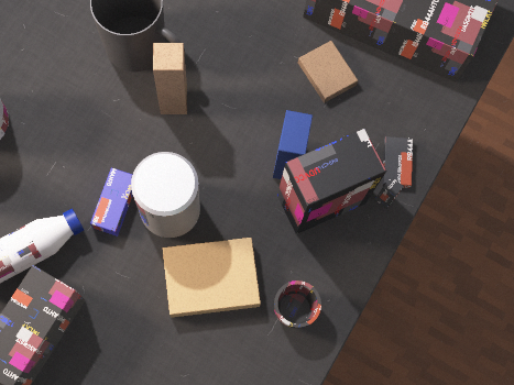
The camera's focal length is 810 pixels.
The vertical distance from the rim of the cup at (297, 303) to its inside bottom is 3.6 cm.
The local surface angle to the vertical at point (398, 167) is 90 deg.
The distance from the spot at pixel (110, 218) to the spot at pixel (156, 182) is 10.8 cm.
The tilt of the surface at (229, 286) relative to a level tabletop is 0 deg.
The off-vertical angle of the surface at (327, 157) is 90 deg.
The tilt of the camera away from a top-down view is 17 deg.
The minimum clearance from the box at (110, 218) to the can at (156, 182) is 1.3 cm.
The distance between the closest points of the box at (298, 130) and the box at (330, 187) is 0.6 cm.
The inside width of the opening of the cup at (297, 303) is 4.6 cm.
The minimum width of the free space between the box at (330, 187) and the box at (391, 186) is 1.3 cm.
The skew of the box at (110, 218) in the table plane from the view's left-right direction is 72 deg.
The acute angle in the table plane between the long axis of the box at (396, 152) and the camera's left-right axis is 86 deg.
